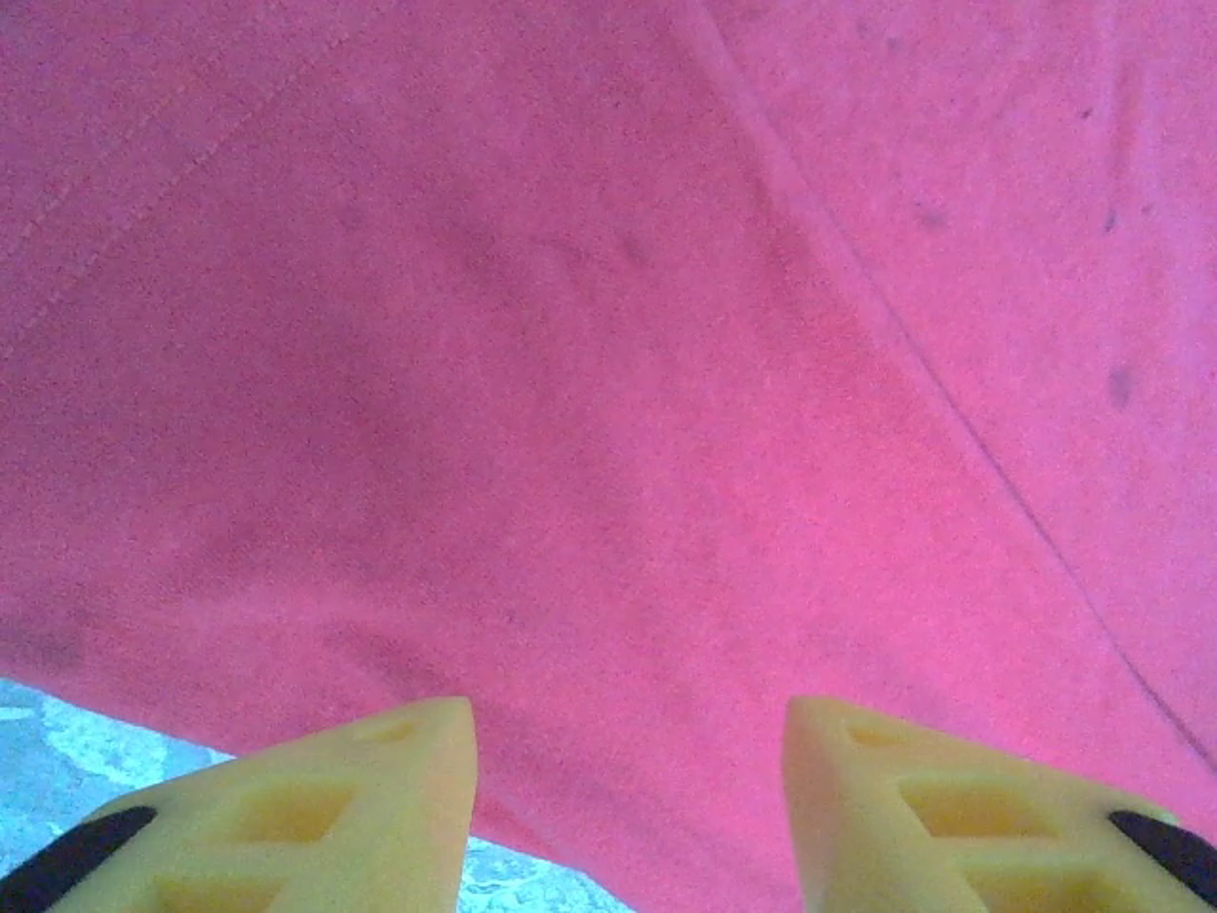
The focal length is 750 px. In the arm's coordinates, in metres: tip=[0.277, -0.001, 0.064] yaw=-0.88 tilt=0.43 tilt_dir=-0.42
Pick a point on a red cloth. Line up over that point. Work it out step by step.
Red cloth: pixel (628, 375)
Going straight down, the gripper lands at: (521, 578)
Error right in the image ≈ 0.021 m
Error up in the image ≈ 0.038 m
Image right, in the arm's axes = (cos(yaw), sin(yaw)) = (cos(-0.88), sin(-0.88)) = (0.637, -0.771)
Image up, in the arm's axes = (-sin(yaw), cos(yaw)) = (0.771, 0.637)
Move = error right × image right + error up × image up = 0.021 × (0.637, -0.771) + 0.038 × (0.771, 0.637) = (0.043, 0.008) m
Target = tip + move = (0.277, -0.001) + (0.043, 0.008) = (0.320, 0.007) m
Distance to move = √(0.043² + 0.008²) = 0.044 m
Lined up before moving (within 0.02 m)? 0.044 ≥ 0.02, so no
